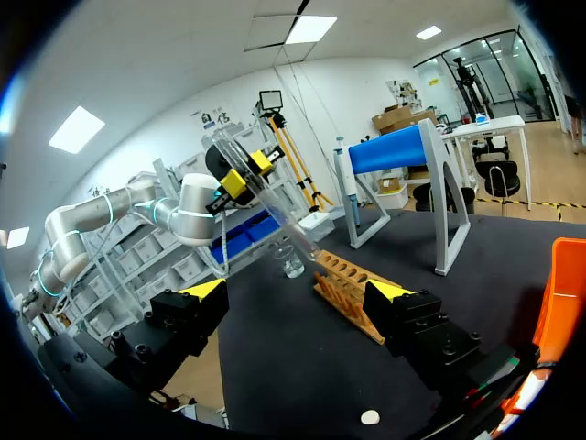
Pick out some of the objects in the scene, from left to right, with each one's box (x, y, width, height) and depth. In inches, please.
1. blue plastic bin: [210, 226, 42, 37], 72.4 in
2. blue plastic bin: [244, 210, 35, 32], 74.7 in
3. yellow tripod: [268, 117, 65, 95], 92.2 in
4. wooden test tube rack: [314, 250, 86, 95], 16.0 in
5. cardboard box: [372, 106, 39, 24], 109.4 in
6. cardboard box: [378, 178, 23, 15], 86.6 in
7. cardboard box: [380, 110, 58, 25], 105.0 in

